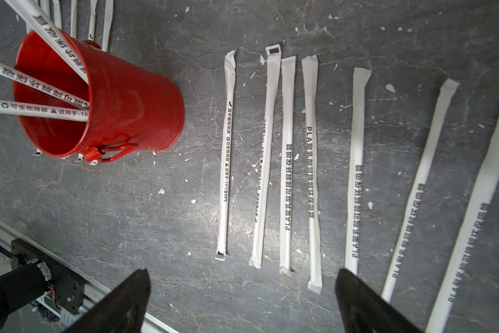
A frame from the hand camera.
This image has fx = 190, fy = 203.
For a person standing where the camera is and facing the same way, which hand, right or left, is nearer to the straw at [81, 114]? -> Left.
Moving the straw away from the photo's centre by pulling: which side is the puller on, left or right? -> Left.
